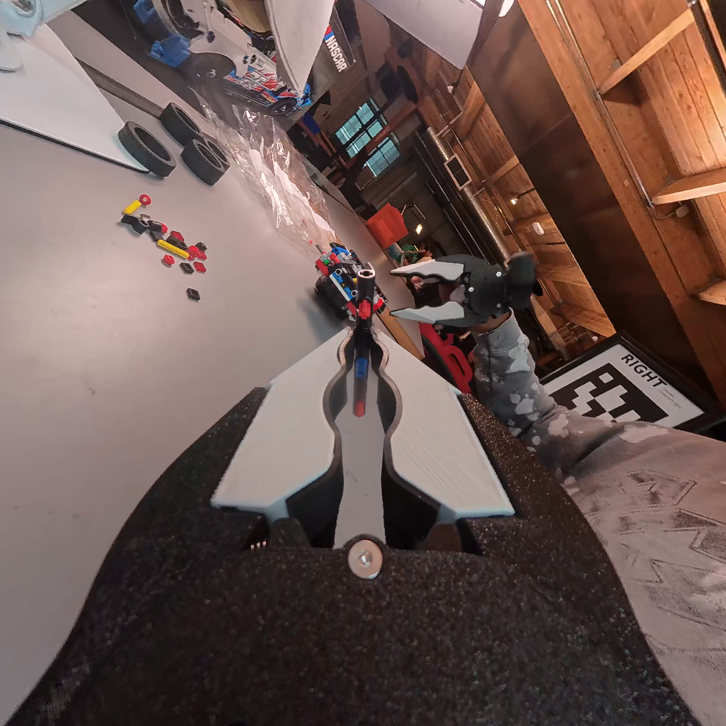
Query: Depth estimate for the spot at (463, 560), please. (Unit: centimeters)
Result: 5.2cm
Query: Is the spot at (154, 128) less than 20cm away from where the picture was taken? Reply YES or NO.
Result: NO
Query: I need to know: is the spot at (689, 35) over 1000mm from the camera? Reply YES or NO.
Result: YES
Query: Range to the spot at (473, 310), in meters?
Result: 0.422m
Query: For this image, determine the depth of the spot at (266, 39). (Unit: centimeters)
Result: 45.5cm
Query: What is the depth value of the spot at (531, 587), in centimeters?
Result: 4.8cm
